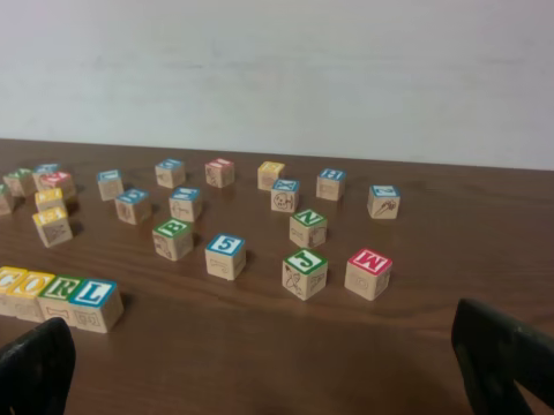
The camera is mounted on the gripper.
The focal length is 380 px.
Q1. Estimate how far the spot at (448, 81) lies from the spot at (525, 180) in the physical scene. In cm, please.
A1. approx 18.1 centimeters

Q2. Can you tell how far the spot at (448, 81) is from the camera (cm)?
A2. I'd say 54.7 centimeters.

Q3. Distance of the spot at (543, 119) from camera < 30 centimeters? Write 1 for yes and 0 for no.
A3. 0

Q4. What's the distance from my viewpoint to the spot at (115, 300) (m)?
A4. Depth: 0.310 meters.

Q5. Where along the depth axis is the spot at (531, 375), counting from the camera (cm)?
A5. 7.2 centimeters, roughly.

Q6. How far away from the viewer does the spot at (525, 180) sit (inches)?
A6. Its depth is about 21.9 inches.

